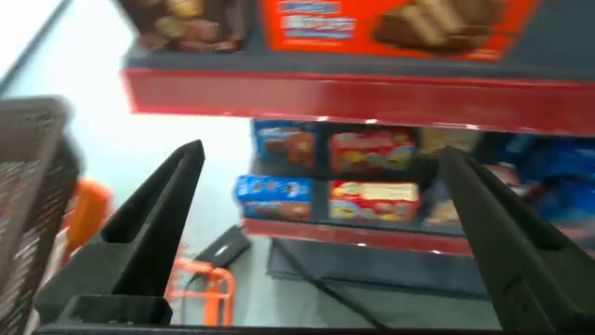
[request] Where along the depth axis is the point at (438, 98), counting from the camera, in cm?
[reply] about 23.2 centimetres
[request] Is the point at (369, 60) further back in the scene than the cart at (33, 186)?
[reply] no
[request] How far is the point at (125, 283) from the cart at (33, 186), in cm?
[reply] about 34.2 centimetres
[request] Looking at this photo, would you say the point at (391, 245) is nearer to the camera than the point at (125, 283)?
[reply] no
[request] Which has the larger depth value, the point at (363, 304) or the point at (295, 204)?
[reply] the point at (363, 304)
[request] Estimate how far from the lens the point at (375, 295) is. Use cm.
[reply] about 93.1 centimetres
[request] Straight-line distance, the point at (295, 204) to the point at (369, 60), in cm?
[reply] about 35.7 centimetres
